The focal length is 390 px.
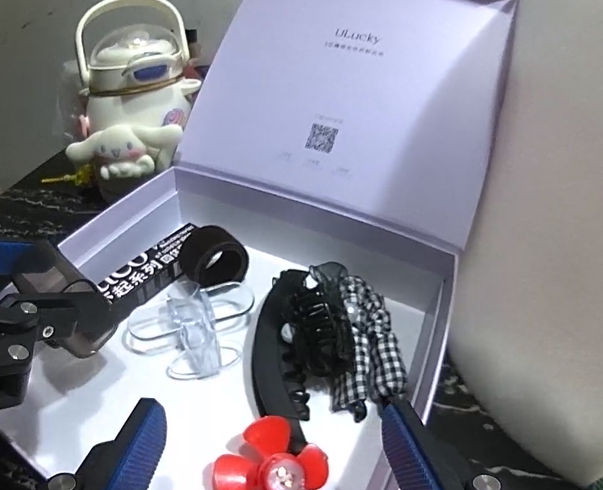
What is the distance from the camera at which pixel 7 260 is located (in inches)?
5.79

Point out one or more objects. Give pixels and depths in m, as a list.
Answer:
- red propeller toy [273,473]: 0.141 m

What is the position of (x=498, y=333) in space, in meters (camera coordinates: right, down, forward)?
(0.116, 0.048, 0.205)

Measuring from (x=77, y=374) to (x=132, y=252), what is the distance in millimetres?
104

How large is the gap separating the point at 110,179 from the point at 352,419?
253 millimetres

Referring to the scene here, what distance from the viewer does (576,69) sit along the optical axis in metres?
0.144

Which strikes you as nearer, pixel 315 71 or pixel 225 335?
pixel 225 335

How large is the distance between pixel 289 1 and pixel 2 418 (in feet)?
1.199

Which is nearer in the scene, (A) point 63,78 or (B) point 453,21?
(B) point 453,21

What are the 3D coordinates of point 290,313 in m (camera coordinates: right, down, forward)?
(-0.006, 0.038, 0.215)

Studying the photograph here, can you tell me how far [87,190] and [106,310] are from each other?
10.67 inches

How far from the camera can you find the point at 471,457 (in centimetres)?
18.4

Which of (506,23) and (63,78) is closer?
(506,23)

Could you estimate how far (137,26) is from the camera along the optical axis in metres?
0.269

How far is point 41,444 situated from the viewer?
0.159m

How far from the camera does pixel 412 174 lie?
0.246 metres

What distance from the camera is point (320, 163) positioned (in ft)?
0.863

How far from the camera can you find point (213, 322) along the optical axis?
230mm
